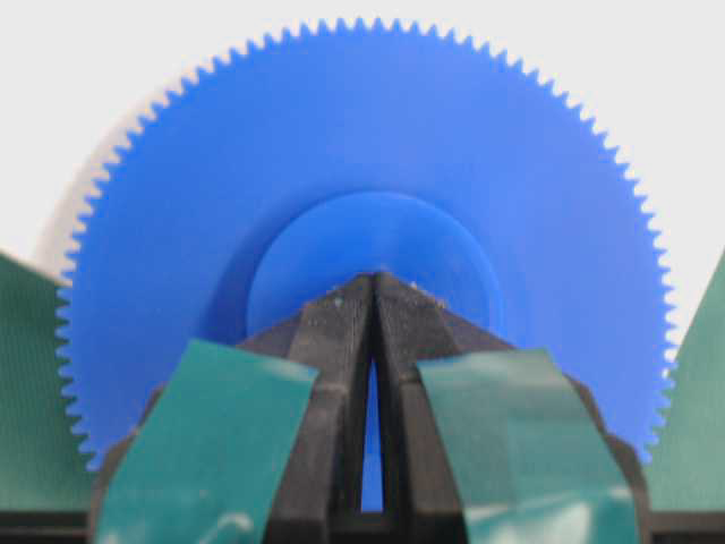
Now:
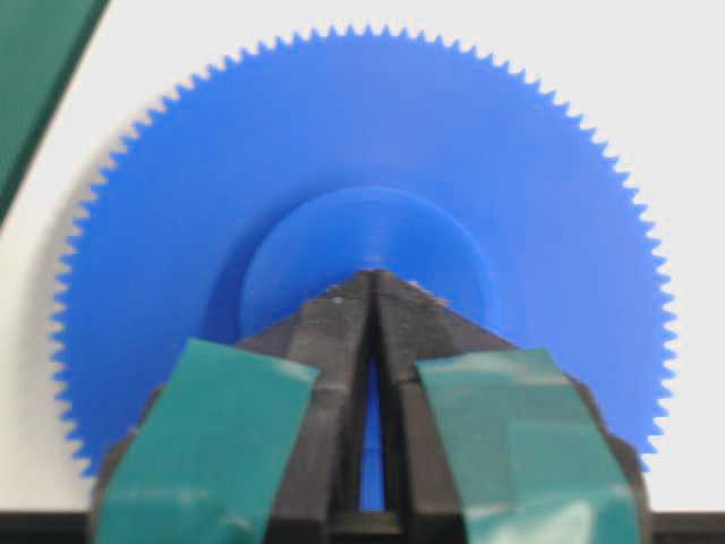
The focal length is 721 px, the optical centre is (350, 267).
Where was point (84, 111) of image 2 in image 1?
out of view
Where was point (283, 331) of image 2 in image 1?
on the gripper
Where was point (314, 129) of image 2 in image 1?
out of view
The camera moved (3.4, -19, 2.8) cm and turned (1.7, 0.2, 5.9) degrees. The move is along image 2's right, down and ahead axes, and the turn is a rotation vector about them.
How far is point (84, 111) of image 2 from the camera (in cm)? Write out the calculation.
Match in image 1: out of view, so can't triangulate
Depth by eye ≈ 17.9 cm
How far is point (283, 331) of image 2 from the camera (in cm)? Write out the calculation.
Match in image 1: it moves with the camera, so can't triangulate
Depth by eye ≈ 10.9 cm
